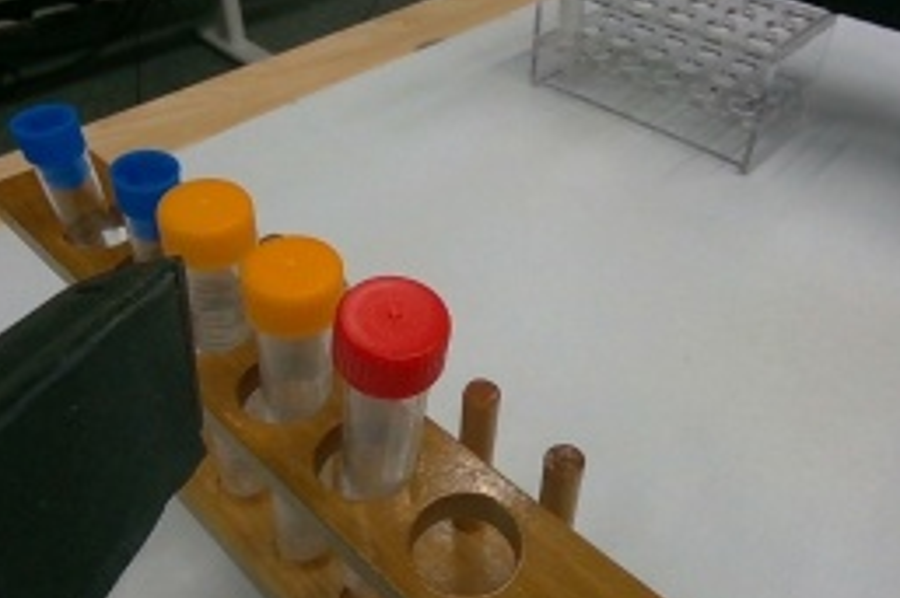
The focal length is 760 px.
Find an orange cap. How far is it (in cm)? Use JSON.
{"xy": [204, 211], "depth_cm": 17.0}
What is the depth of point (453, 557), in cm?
17.4
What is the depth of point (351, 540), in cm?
15.3
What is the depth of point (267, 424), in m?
0.174
